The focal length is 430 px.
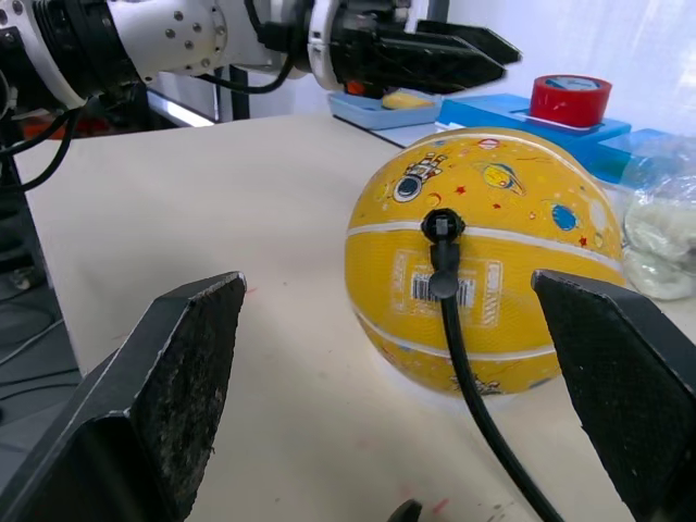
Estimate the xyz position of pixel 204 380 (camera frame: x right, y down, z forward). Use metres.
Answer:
(-0.026, 0.022, 0.076)

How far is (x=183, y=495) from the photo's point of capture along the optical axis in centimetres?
6.7

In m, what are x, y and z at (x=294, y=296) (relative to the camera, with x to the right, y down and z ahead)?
(-0.049, 0.034, 0.372)

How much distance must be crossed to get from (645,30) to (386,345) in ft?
2.63

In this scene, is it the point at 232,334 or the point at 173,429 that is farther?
the point at 232,334

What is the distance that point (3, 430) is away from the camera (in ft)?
3.16

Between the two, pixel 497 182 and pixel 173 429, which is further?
pixel 497 182

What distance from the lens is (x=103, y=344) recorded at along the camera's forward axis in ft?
1.01

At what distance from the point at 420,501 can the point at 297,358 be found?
0.419 ft

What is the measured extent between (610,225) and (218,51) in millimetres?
262

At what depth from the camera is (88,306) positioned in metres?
0.34

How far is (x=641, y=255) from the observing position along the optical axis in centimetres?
42.3

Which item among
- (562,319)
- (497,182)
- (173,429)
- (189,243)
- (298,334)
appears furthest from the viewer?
(189,243)

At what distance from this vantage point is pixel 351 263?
0.828 feet

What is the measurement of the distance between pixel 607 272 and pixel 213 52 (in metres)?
0.27

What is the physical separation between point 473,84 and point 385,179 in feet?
0.23

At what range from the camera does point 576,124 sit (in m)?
0.57

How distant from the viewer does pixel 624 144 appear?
498mm

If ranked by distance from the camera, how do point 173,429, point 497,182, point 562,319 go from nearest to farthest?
point 173,429, point 562,319, point 497,182

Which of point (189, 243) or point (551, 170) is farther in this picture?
point (189, 243)

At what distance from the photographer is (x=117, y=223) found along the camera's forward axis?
460 mm

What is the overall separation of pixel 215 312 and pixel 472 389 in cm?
14.5

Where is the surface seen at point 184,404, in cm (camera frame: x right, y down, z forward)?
(-2.7, 2.4, 6.9)
